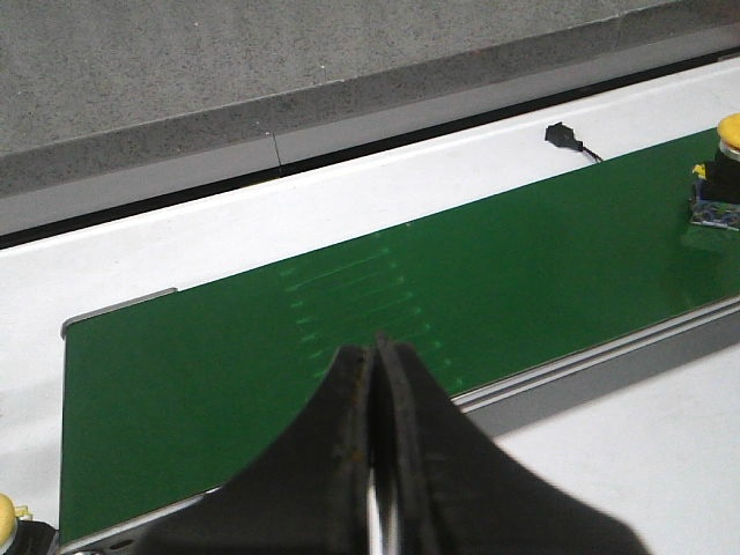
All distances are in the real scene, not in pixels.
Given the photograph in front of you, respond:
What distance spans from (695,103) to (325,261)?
475 millimetres

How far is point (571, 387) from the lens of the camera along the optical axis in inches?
15.72

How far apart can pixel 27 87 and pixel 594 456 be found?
0.60 m

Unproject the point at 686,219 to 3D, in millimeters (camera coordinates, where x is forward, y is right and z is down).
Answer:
(409, 226, -24)

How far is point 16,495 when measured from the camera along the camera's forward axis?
0.38 metres

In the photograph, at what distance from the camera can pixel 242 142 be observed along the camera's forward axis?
1.799 feet

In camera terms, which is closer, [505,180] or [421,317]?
[421,317]

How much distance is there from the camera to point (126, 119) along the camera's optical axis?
508mm

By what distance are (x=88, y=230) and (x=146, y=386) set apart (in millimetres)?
266

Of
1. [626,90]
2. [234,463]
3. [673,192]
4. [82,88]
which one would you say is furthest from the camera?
[626,90]

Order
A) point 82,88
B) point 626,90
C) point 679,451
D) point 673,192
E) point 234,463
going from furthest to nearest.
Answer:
point 626,90, point 82,88, point 673,192, point 679,451, point 234,463

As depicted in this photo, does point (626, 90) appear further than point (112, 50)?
Yes

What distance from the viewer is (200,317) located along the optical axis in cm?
38.4

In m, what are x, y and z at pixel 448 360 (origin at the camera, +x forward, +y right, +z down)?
(0.344, 0.047, 0.066)

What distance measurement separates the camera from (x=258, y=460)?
7.3 centimetres

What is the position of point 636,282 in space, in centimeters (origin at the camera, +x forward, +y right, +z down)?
(37.3, 17.4, 2.0)

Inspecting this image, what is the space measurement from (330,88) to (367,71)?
39 millimetres

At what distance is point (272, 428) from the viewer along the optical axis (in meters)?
0.32

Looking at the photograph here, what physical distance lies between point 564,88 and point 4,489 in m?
0.63

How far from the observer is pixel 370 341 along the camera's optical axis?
0.36m

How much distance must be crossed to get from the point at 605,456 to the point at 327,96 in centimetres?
37.7

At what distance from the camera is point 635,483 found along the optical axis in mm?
354

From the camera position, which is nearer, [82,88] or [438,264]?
[438,264]
